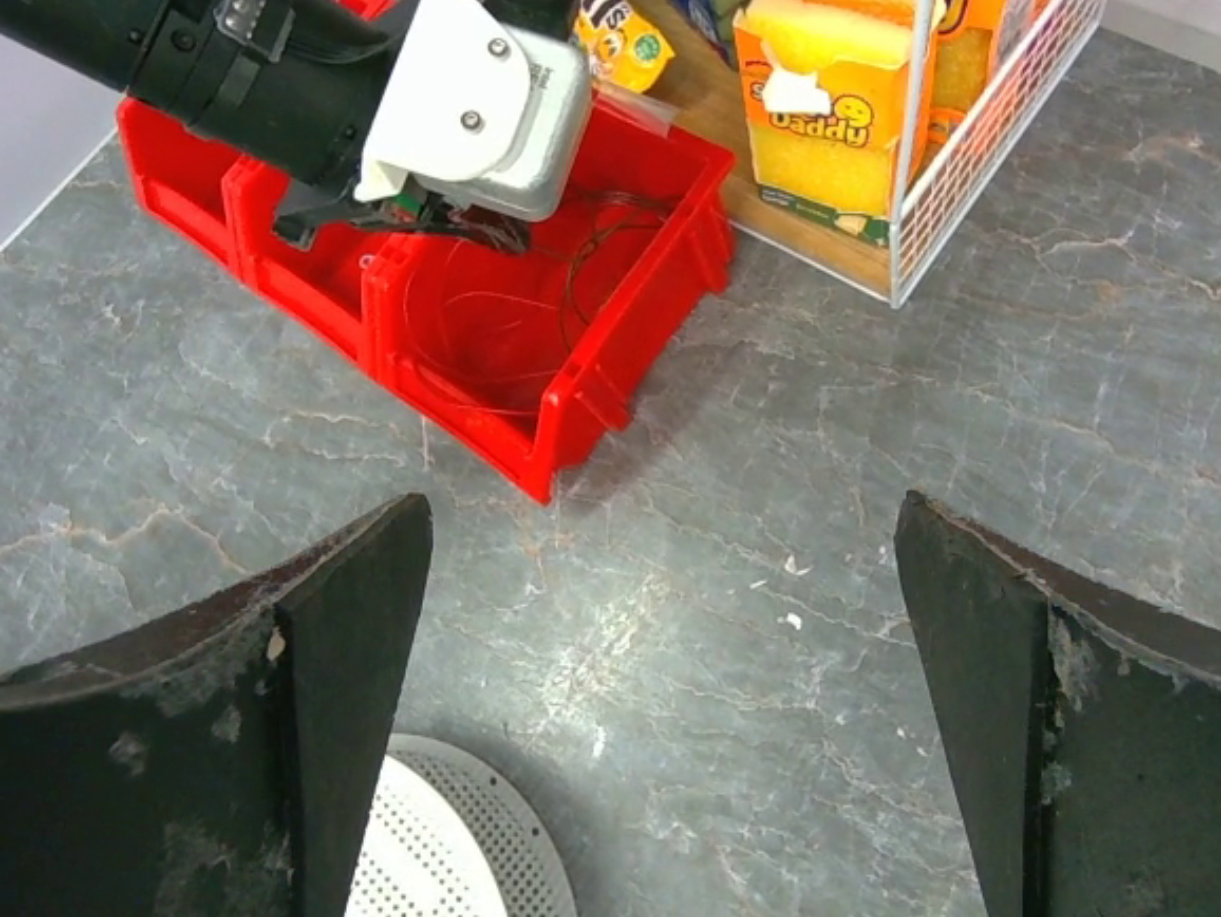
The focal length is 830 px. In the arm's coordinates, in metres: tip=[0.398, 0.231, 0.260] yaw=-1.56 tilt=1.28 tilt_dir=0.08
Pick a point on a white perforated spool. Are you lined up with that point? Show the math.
White perforated spool: at (503, 825)
Spot straight below the gripper: (788, 657)
Error right in the picture ≈ -0.134 m
Error up in the picture ≈ -0.069 m
Picture right, in the arm's axes = (cos(yaw), sin(yaw)) = (cos(-1.56), sin(-1.56)) = (0.011, -1.000)
Picture up, in the arm's axes = (-sin(yaw), cos(yaw)) = (1.000, 0.011)
Move = error right × picture right + error up × picture up = -0.134 × (0.011, -1.000) + (-0.069) × (1.000, 0.011) = (-0.070, 0.133) m
Target = tip + move = (0.398, 0.231) + (-0.070, 0.133) = (0.328, 0.364) m
Length of the move = √((-0.070)² + 0.133²) = 0.150 m
Lined up (within 0.02 m)? 0.150 ≥ 0.02, so no
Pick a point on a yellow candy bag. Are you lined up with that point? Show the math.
Yellow candy bag: at (630, 53)
Spot straight below the gripper: (788, 657)
Error right in the picture ≈ -0.060 m
Error up in the picture ≈ 0.320 m
Picture right, in the arm's axes = (cos(yaw), sin(yaw)) = (cos(-1.56), sin(-1.56)) = (0.011, -1.000)
Picture up, in the arm's axes = (-sin(yaw), cos(yaw)) = (1.000, 0.011)
Move = error right × picture right + error up × picture up = -0.060 × (0.011, -1.000) + 0.320 × (1.000, 0.011) = (0.319, 0.064) m
Target = tip + move = (0.398, 0.231) + (0.319, 0.064) = (0.717, 0.295) m
Length of the move = √(0.319² + 0.064²) = 0.325 m
Lined up (within 0.02 m)? 0.325 ≥ 0.02, so no
